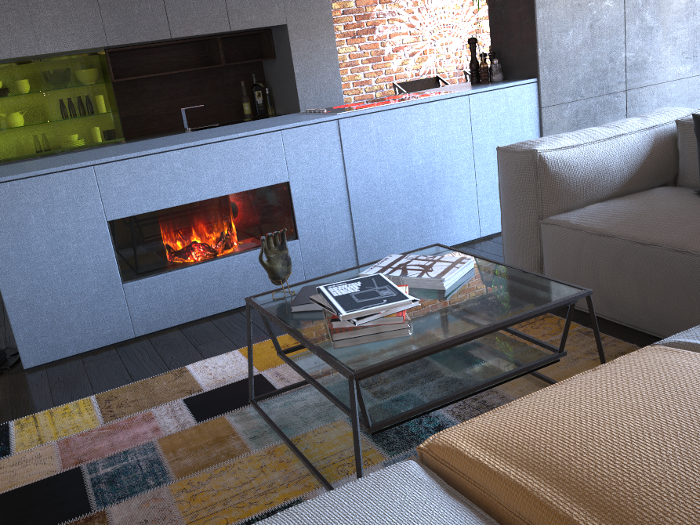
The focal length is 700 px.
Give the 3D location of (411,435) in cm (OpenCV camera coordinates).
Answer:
(19, 52, 209)

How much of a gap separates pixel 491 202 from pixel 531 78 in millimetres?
738

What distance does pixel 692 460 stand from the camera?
114 cm

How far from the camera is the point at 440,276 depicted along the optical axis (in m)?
2.11

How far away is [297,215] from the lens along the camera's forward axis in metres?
3.46

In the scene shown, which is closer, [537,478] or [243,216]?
[537,478]

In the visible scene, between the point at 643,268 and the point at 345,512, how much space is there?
5.51ft

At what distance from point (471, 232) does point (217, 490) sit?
243cm

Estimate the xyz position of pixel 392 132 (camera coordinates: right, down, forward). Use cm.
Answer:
(22, -67, 361)

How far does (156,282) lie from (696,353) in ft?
7.70

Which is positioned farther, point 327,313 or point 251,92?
point 251,92

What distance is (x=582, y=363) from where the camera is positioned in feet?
7.81

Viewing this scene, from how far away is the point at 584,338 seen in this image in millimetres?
2568

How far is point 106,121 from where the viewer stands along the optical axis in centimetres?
544

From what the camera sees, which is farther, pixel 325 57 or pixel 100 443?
pixel 325 57

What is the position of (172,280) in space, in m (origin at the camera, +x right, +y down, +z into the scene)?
(-0.83, 0.08, 3.23)

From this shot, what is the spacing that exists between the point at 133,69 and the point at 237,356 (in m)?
3.81

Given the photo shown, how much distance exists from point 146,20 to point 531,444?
187 inches

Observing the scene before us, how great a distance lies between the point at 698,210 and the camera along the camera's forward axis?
2.56 m

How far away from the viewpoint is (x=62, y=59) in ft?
17.1

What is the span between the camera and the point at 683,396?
1329mm

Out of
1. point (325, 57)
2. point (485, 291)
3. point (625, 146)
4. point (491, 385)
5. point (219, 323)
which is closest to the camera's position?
point (491, 385)

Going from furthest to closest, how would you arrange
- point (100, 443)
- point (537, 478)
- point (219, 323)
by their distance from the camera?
point (219, 323)
point (100, 443)
point (537, 478)
